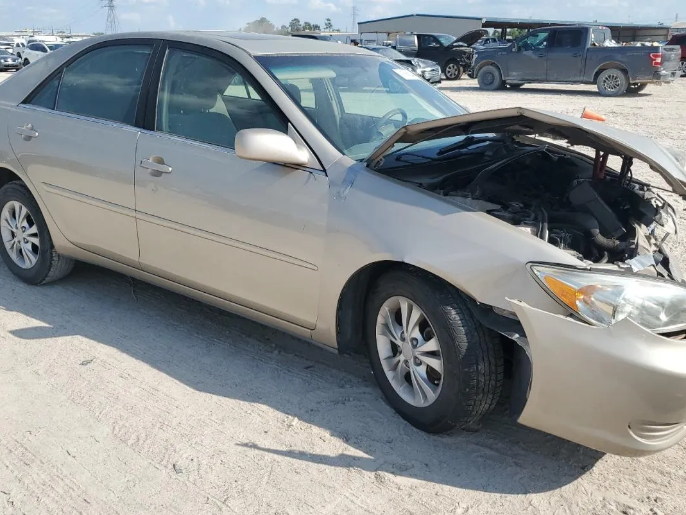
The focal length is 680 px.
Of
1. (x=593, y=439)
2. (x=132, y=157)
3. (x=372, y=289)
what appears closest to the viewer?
(x=593, y=439)

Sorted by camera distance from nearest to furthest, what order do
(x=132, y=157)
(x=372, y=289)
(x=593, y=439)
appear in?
(x=593, y=439), (x=372, y=289), (x=132, y=157)

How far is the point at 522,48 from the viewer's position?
66.1 ft

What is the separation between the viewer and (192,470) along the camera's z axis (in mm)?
2830

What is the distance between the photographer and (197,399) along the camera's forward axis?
3.37 m

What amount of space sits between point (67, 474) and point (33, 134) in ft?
8.24

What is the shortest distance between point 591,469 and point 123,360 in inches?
96.1

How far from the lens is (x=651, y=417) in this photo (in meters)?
2.51

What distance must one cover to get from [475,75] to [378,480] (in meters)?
21.3

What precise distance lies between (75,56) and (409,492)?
3.49 m

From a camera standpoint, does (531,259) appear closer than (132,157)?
Yes

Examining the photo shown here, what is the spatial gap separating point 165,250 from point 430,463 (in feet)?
6.26

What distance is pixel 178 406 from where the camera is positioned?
331cm

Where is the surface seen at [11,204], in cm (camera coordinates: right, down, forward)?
(-232, -37, 473)

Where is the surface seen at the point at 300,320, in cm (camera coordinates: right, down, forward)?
(-21, 31, 340)

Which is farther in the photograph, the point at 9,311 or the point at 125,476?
the point at 9,311

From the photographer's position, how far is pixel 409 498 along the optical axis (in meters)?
2.68

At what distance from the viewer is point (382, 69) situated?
4247 mm

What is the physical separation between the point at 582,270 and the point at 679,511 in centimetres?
99

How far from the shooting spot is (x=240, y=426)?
3.14 meters

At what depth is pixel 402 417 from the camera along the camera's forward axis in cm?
318

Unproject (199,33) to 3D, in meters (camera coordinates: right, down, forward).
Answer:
(-0.86, -1.35, 4.07)

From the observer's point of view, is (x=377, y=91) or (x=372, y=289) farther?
(x=377, y=91)
